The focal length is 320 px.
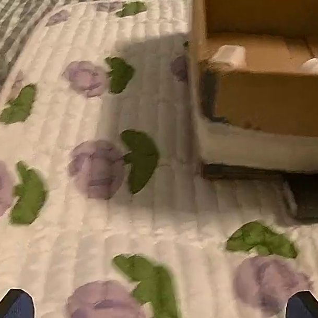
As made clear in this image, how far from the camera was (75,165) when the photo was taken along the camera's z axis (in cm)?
22.2

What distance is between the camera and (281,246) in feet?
0.62

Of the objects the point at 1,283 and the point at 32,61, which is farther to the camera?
the point at 32,61

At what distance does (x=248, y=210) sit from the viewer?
0.704 ft

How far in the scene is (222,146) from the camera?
19.7cm

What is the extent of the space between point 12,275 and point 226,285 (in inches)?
4.60

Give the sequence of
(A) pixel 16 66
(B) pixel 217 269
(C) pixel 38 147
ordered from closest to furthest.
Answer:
1. (B) pixel 217 269
2. (C) pixel 38 147
3. (A) pixel 16 66

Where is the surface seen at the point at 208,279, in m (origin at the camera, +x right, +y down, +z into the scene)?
(0.028, 0.068, 0.173)

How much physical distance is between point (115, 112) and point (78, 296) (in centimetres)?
15.5

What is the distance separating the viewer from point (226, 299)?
0.536ft

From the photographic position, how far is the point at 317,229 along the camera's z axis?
0.639 feet

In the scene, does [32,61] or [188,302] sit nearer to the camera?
[188,302]

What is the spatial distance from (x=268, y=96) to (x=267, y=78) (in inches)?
0.45

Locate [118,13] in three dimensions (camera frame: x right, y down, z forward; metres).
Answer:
(-0.047, -0.175, 0.354)

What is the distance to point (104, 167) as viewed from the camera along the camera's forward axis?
224 millimetres

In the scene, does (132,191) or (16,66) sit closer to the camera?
(132,191)

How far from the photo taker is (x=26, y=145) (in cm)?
22.2

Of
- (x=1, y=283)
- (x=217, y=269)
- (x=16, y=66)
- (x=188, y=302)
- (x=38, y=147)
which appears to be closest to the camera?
(x=1, y=283)

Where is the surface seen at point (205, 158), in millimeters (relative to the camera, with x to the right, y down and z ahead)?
(31, -1, 214)

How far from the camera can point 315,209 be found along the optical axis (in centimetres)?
19.3

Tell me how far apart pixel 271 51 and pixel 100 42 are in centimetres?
17.5

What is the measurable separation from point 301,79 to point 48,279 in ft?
0.52

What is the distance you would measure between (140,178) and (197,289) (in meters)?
0.09
